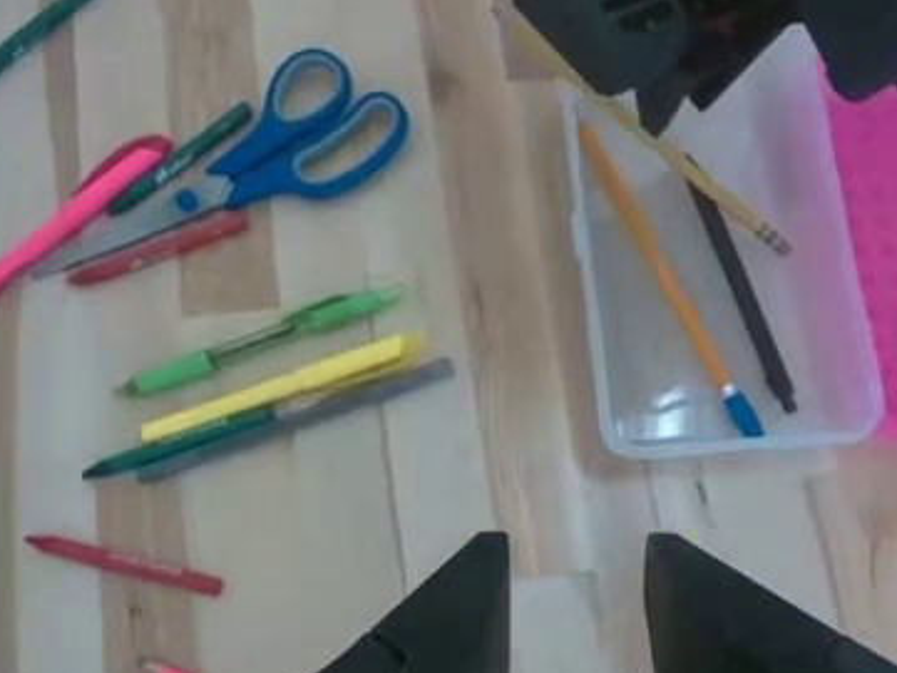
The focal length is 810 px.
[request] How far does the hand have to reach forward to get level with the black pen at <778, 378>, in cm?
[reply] ~28.7 cm.
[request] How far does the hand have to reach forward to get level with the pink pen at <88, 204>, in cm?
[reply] ~30.0 cm.
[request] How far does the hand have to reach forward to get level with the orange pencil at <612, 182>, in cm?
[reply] ~34.0 cm.
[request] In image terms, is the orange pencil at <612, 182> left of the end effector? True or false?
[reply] False.
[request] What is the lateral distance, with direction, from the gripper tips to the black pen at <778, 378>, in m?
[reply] Right 0.126 m.
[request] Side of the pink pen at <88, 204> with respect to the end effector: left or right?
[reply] Left.
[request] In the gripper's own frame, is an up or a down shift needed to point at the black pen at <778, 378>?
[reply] Down.
